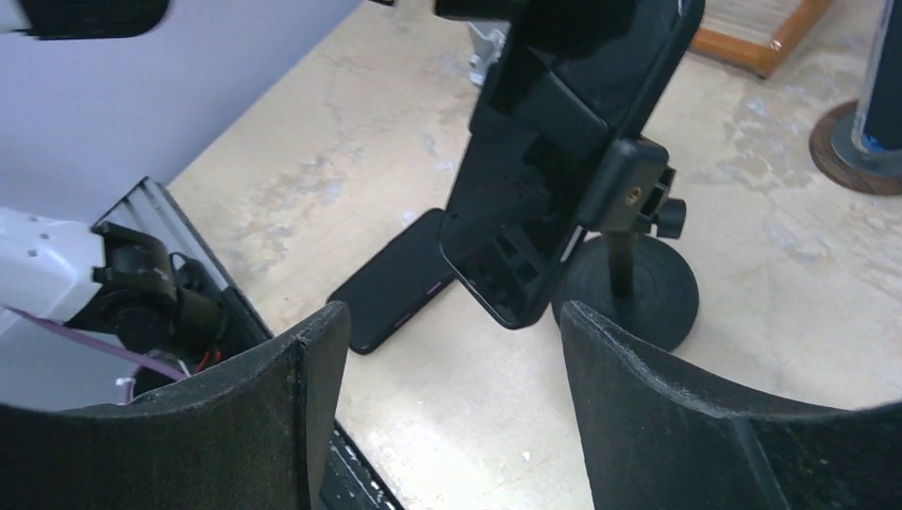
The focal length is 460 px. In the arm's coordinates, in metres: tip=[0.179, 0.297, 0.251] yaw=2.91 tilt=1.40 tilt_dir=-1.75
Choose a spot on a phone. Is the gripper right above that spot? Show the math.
Phone: at (565, 101)
Spot straight below the gripper: (555, 424)
Gap right in the picture ≈ 0.045 m
Gap up in the picture ≈ 0.084 m
Picture right, in the arm's axes = (cos(yaw), sin(yaw)) = (cos(2.91), sin(2.91)) = (-0.973, 0.230)
Picture up, in the arm's axes = (-sin(yaw), cos(yaw)) = (-0.230, -0.973)
Move = gap right · picture right + gap up · picture up = 0.045 · (-0.973, 0.230) + 0.084 · (-0.230, -0.973) = (-0.063, -0.071) m
Goal = tip + move = (0.179, 0.297) + (-0.063, -0.071) = (0.116, 0.226) m
Length of the move = √((-0.063)² + (-0.071)²) = 0.095 m
Lined up (within 0.02 m)? 0.095 ≥ 0.02, so no
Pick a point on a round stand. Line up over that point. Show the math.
Round stand: at (655, 312)
Spot straight below the gripper: (555, 424)
Gap right in the picture ≈ 0.085 m
Gap up in the picture ≈ 0.075 m
Picture right, in the arm's axes = (cos(yaw), sin(yaw)) = (cos(2.91), sin(2.91)) = (-0.973, 0.230)
Picture up, in the arm's axes = (-sin(yaw), cos(yaw)) = (-0.230, -0.973)
Move = gap right · picture right + gap up · picture up = 0.085 · (-0.973, 0.230) + 0.075 · (-0.230, -0.973) = (-0.100, -0.053) m
Goal = tip + move = (0.179, 0.297) + (-0.100, -0.053) = (0.079, 0.244) m
Length of the move = √((-0.100)² + (-0.053)²) = 0.113 m
Lined up already (within 0.02 m)? 0.113 ≥ 0.02, so no
